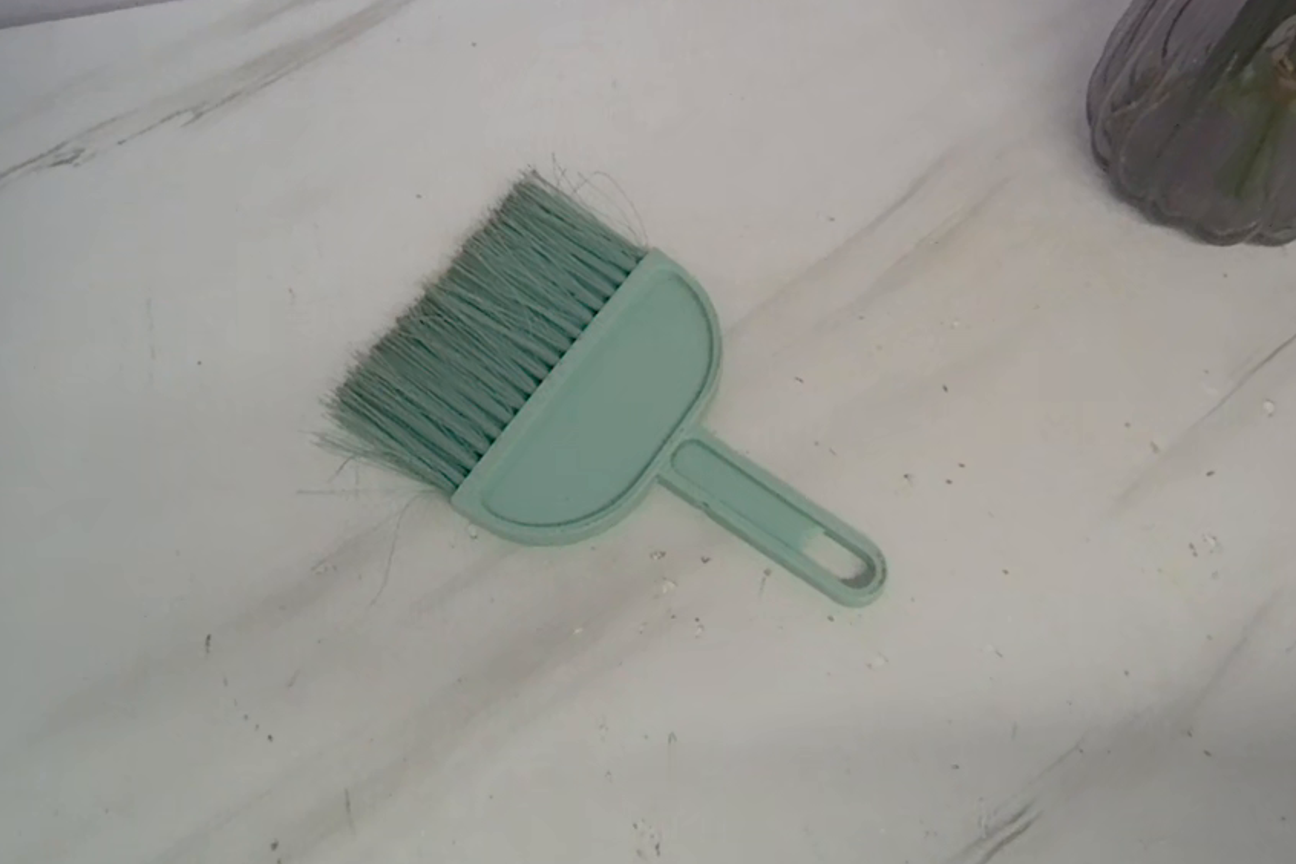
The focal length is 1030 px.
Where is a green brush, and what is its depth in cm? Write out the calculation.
Position in the image: (533, 392)
Edge pixels: (421, 299), (883, 586)
Size in the image = sqrt((883 - 421)^2 + (586 - 299)^2) = 544 px
Physical size: about 19.2 cm
Distance = focal length * physical size / size in the image = 1030 * 19.2 / 544 = 36.4 cm
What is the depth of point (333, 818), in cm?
32.1
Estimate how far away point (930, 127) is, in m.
0.420
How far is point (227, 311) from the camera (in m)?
0.418
